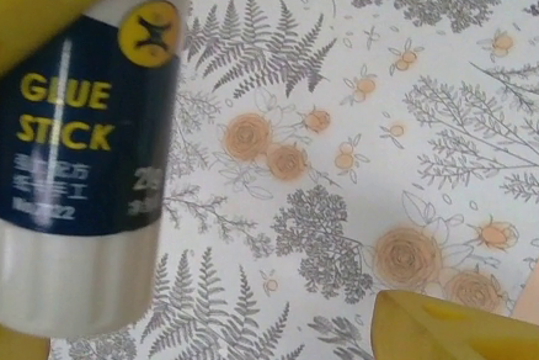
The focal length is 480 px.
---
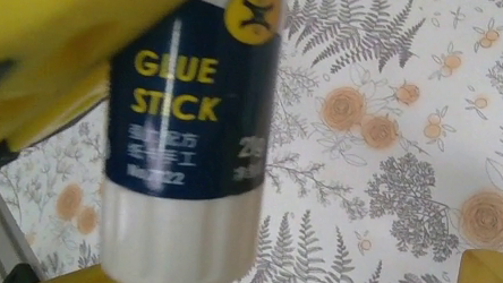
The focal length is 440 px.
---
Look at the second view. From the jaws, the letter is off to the left as seen in the photo.
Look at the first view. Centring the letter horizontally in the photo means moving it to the right.
